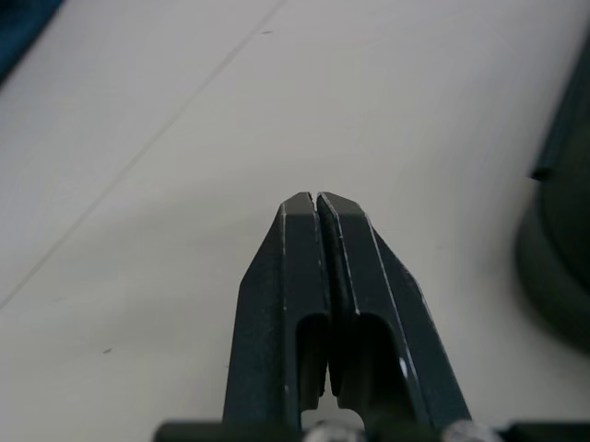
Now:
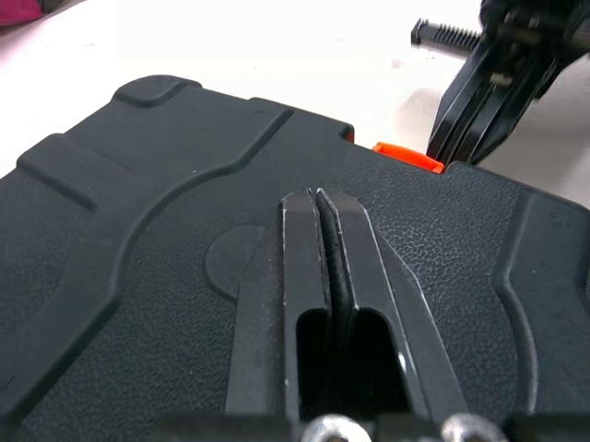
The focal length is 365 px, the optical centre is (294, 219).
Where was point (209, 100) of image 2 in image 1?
out of view
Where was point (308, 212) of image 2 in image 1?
moved
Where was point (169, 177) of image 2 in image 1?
out of view
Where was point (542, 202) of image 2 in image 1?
out of view
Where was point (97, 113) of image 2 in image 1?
out of view
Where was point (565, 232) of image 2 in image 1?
out of view
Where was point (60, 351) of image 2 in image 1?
out of view
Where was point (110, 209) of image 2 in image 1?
out of view
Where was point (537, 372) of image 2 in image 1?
out of view
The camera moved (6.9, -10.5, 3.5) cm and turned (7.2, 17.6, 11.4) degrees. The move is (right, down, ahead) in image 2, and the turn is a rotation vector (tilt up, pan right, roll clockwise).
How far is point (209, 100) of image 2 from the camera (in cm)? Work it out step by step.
Match in image 1: out of view, so can't triangulate
Depth ≈ 17.4 cm
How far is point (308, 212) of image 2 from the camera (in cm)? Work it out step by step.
Match in image 1: it moved, so can't triangulate
Depth ≈ 7.6 cm
